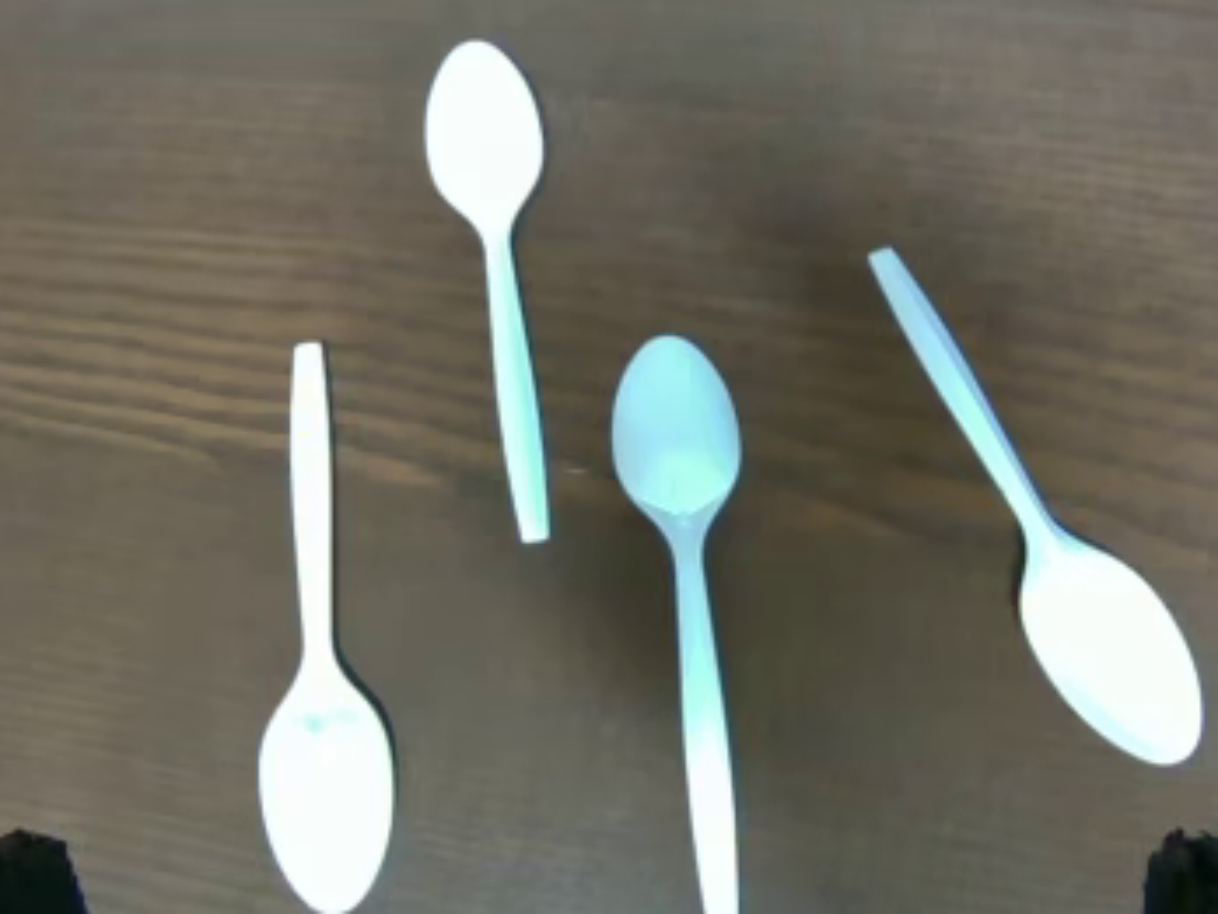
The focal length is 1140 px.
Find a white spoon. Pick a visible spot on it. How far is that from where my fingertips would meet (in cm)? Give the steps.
Where the fingertips would meet: at (586, 897), depth ≈ 9.5 cm
White spoon: at (323, 754), depth ≈ 31.8 cm
Forward = object depth - fingertip depth = 31.8 - 9.5 = 22.3 cm
Right of the fingertips ≈ -7.6 cm
Down from the fingertips ≈ 3.9 cm
Total distance = √(forward² + right² + down²) = √(22.3² + (-7.6)² + 3.9²) = 23.9 cm
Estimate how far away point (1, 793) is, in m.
0.33
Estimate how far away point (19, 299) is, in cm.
37.9
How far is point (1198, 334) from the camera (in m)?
0.34
